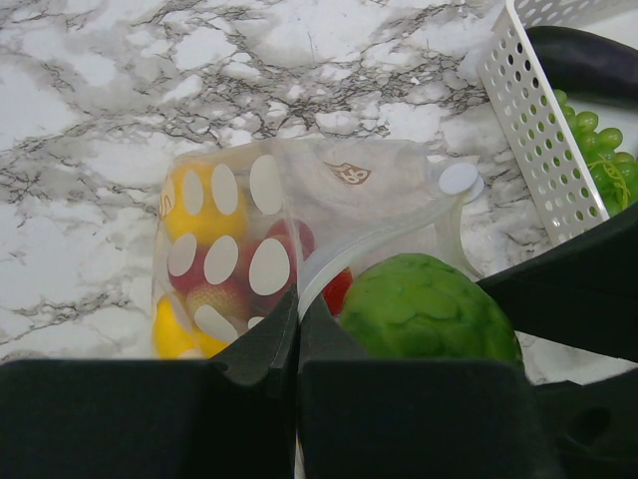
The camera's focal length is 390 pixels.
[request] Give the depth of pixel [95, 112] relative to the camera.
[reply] Approx. 14.1 inches.
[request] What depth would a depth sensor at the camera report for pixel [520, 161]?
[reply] Approx. 13.6 inches.
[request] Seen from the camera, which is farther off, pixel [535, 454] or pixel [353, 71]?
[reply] Pixel [353, 71].
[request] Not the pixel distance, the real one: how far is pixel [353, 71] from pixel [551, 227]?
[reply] Approx. 8.9 inches.
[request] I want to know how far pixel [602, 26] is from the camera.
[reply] Approx. 14.5 inches.
